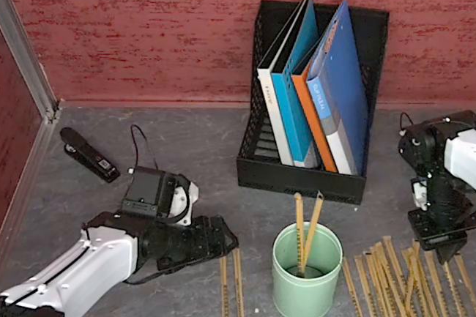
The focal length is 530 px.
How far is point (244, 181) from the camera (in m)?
1.078
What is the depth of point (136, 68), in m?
1.184
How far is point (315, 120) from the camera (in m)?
0.921
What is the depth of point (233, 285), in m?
0.946
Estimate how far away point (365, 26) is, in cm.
104.2
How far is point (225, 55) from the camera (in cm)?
115.1
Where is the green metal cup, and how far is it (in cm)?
(310, 298), 86.7 cm
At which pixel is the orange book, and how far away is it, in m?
(299, 78), 0.869 m
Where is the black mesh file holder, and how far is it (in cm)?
(259, 164), 102.4 cm
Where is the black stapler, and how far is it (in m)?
(75, 143), 1.110 m
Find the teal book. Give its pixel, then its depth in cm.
(290, 112), 91.1 cm
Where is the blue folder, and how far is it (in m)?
(335, 64), 0.907 m
